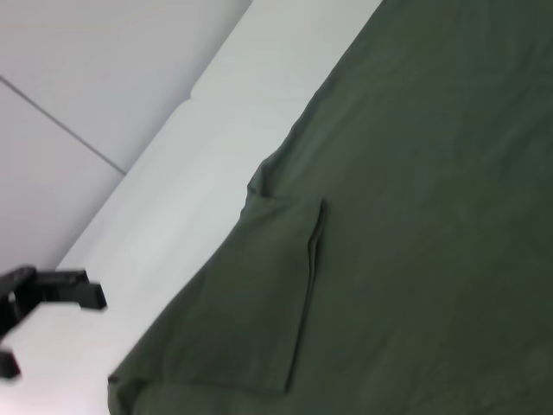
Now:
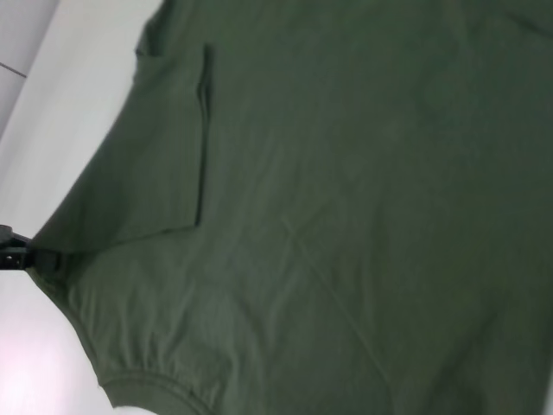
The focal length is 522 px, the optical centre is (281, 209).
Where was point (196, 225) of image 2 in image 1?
[285, 391]
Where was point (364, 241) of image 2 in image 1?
out of view
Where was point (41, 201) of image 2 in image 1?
[118, 309]
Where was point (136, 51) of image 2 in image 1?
[250, 187]
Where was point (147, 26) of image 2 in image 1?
[263, 165]
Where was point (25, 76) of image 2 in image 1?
[125, 175]
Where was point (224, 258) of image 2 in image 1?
out of view
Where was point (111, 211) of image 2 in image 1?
[192, 345]
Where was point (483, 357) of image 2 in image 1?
out of view
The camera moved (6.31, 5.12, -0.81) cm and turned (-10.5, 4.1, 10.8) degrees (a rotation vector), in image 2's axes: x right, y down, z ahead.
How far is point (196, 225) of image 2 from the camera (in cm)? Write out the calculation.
Same point in image 1: (285, 391)
Lens distortion: small
With the camera's turn undone = (285, 391) rotated by (10.5, -4.1, -10.8) degrees = (272, 289)
Disparity in x = 272 − 196 = 76 px
Pixels from centre = 272 − 281 = -9 px
Depth = (focal length × move right − pixels from centre × move ahead) / disparity = (522 × 6.31 − (-9) × (-0.81)) / 76 = (3293.82 − 7.29) / 76 = 3286.53 / 76 = 43.2 cm
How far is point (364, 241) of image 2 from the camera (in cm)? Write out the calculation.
Same point in image 1: out of view, so can't triangulate
Estimated depth ≈ 31.5 cm
